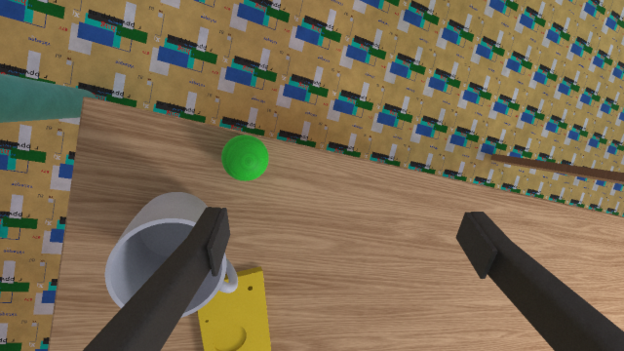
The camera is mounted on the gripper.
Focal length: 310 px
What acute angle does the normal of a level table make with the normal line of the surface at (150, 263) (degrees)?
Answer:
about 85 degrees
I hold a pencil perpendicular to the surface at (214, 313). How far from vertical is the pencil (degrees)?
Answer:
about 0 degrees
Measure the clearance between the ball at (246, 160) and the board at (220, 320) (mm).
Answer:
about 131 millimetres
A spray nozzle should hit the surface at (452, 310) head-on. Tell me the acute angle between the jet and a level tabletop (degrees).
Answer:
about 90 degrees
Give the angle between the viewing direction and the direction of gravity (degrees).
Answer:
about 24 degrees
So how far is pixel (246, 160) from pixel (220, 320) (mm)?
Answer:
about 226 millimetres
